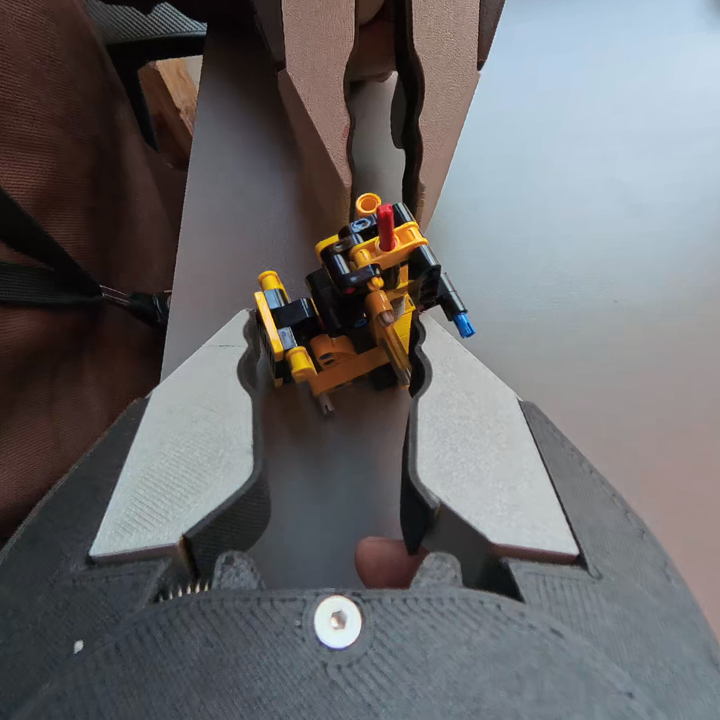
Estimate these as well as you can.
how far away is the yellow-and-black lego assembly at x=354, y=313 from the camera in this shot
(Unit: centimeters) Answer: 13.5 cm.
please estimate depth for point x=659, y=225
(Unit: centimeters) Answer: 18.5 cm.
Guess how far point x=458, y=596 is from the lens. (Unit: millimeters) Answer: 54 mm.
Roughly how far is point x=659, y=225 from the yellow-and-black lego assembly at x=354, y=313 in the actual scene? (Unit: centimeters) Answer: 15.2 cm.
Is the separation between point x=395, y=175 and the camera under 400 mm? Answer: Yes.
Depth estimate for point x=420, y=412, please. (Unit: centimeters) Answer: 9.0 cm.
